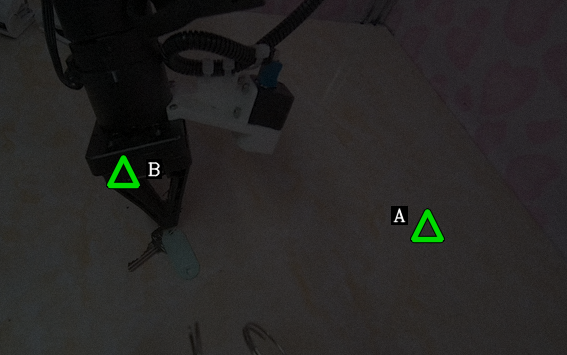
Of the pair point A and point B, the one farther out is point A.
